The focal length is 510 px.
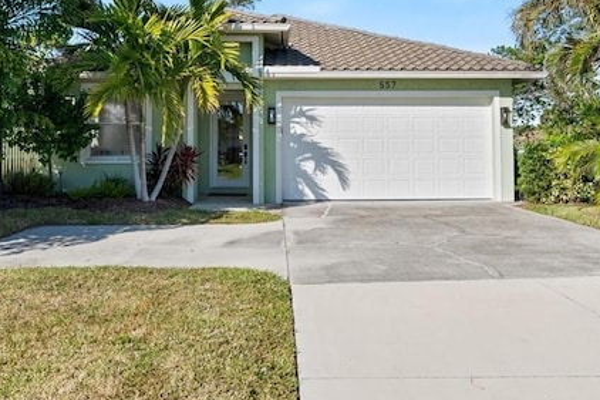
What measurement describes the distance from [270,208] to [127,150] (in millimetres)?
3976

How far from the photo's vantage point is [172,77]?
31.5ft

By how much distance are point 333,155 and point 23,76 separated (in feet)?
22.0

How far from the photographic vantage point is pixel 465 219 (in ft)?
31.0

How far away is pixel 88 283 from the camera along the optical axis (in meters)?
5.10

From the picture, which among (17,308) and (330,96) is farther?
(330,96)

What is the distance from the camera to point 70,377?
3153 millimetres

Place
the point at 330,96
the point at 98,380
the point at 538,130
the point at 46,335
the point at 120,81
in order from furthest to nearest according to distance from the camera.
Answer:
the point at 538,130
the point at 330,96
the point at 120,81
the point at 46,335
the point at 98,380

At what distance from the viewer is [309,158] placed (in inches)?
478

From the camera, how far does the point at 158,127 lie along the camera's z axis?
11.8 metres

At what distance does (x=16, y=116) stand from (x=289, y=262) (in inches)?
254

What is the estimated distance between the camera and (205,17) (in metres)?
9.85

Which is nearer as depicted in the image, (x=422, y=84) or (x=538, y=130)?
(x=422, y=84)

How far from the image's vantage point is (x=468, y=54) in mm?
13288

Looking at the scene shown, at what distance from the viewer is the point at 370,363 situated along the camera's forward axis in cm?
348

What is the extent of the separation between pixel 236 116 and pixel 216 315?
9.55 m

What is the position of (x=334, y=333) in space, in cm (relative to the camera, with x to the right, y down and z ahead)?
(26, 100, 395)

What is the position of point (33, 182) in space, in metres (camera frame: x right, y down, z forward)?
(-6.12, -0.40, 11.62)

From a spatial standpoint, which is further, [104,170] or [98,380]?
[104,170]

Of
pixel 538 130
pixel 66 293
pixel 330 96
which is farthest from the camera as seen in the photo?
pixel 538 130

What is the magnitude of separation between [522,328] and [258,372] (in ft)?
7.07

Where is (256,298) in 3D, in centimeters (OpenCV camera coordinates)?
(-39, 87, 466)

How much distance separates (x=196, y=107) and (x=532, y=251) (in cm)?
791
